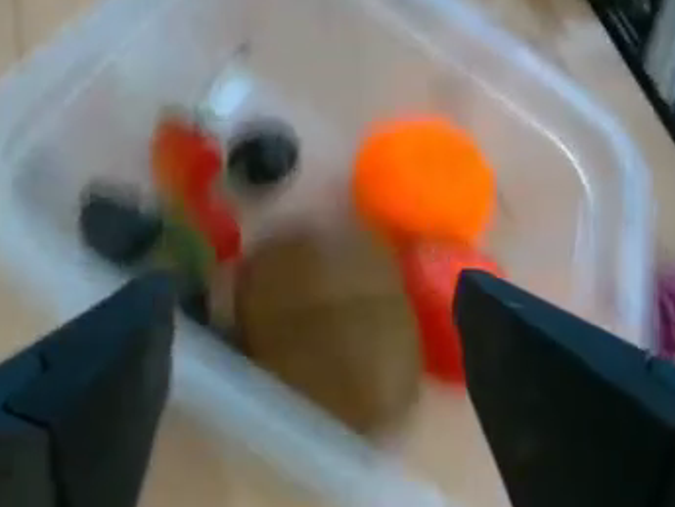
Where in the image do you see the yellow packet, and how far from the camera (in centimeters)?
This image doesn't seem to have a yellow packet in it.
Would you say the end effector should go up or down, in its camera view, to point directly at the tub at column 12, row 136?
For the jaws to point directly at the tub at column 12, row 136, the camera frame direction is up.
